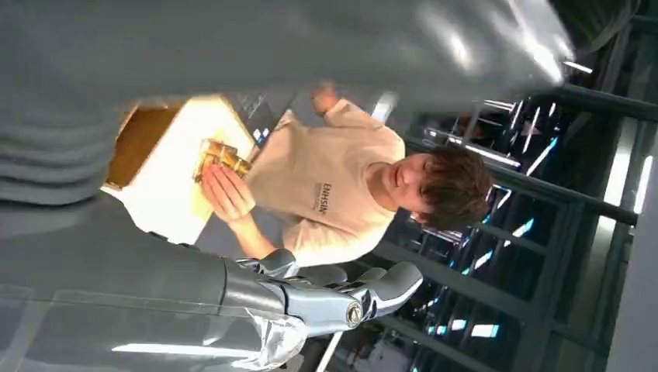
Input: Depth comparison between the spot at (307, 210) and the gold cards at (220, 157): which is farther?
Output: the spot at (307, 210)
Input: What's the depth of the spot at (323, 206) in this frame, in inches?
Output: about 37.0 in
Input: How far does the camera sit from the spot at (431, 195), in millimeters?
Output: about 765 mm
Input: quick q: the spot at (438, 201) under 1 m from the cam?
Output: yes
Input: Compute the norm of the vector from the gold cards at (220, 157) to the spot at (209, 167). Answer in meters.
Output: about 0.029 m
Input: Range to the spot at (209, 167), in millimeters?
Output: about 646 mm
